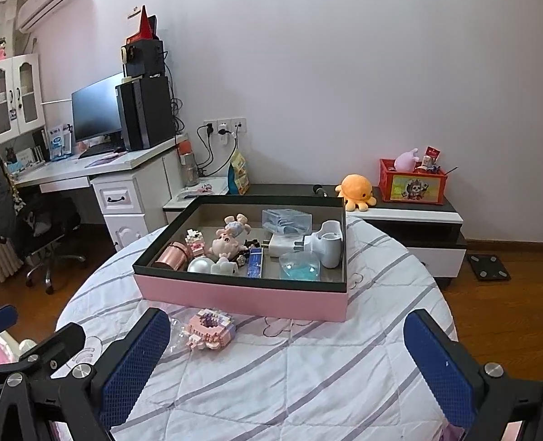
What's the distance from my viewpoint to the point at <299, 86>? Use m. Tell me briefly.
Around 1.34 m.
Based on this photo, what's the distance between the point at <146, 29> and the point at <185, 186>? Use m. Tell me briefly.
It's about 0.94 m.
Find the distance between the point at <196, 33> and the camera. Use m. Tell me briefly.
Roughly 1.28 m.
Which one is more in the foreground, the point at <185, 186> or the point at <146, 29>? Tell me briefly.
The point at <146, 29> is nearer.
